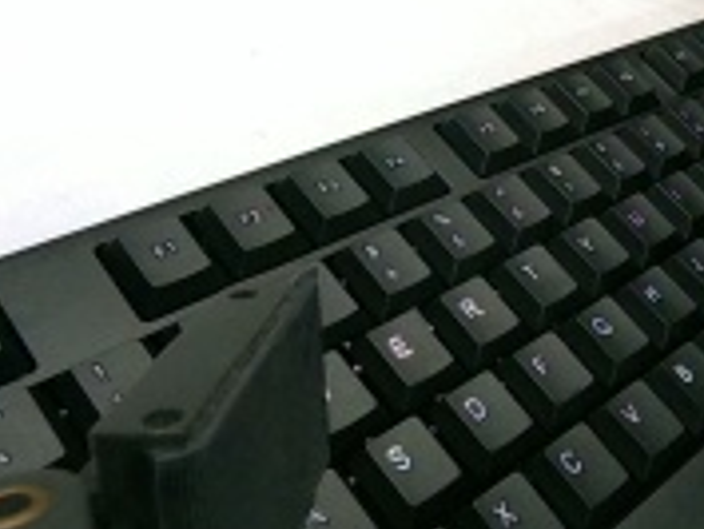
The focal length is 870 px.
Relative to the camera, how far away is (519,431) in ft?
0.532

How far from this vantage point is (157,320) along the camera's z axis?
16.9 centimetres

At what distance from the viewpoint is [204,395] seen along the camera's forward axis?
78mm

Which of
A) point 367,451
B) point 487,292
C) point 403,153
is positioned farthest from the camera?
point 403,153

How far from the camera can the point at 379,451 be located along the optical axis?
0.155m

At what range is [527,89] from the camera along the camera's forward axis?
23.3cm

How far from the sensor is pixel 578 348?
181 mm

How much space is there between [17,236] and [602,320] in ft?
0.410

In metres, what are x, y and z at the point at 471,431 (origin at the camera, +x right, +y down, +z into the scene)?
(0.023, 0.031, 0.160)

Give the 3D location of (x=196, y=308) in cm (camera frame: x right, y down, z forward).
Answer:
(-2.8, 0.8, 17.0)

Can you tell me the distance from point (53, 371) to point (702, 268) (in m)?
0.142

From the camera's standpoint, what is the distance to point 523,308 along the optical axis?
185 mm

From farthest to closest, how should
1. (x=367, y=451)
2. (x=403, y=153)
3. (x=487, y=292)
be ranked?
(x=403, y=153)
(x=487, y=292)
(x=367, y=451)

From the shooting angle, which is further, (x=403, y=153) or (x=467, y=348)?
(x=403, y=153)

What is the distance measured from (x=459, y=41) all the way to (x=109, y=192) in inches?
4.87

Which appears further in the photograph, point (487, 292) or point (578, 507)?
point (487, 292)

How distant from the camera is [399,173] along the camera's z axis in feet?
0.648

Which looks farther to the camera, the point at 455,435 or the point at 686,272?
the point at 686,272

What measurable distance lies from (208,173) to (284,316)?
0.131 meters

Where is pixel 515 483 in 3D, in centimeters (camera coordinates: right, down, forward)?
(3.0, 4.0, 15.6)

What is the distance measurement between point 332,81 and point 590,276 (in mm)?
100

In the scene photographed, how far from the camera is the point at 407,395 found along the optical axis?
16.4cm

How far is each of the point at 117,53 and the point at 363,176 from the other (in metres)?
0.082
